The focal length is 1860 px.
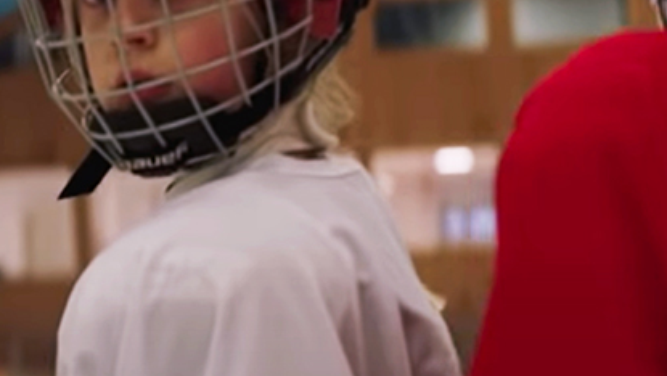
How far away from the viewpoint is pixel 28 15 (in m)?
1.57

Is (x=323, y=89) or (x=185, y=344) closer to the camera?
(x=185, y=344)

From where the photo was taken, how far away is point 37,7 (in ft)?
5.09

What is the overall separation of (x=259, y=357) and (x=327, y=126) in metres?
0.37

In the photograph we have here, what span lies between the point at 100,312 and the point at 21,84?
18.1 metres

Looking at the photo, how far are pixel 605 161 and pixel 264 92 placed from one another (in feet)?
1.53

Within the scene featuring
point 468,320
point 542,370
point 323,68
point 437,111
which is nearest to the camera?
point 542,370

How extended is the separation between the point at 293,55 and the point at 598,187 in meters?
0.48

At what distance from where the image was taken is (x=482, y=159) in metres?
18.5

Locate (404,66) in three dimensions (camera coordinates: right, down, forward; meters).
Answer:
(0.70, -1.21, 18.63)

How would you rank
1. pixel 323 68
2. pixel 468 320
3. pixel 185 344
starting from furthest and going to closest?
pixel 468 320 > pixel 323 68 > pixel 185 344

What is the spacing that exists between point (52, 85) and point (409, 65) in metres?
17.1

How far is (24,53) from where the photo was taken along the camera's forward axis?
19.1 m

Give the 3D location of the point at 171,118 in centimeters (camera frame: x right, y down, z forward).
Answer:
(-13, -6, 148)

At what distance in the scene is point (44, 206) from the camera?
19.0 m

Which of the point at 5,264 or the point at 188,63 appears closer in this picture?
the point at 188,63

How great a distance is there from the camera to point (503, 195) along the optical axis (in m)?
1.13

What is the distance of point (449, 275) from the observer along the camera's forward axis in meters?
17.6

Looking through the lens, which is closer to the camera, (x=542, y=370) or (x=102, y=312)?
(x=542, y=370)

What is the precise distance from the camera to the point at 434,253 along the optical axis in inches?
707

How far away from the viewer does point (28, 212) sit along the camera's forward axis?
19.0 meters

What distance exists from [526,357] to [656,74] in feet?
0.63

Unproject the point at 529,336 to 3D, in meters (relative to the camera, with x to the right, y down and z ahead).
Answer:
(0.11, 0.09, 1.09)
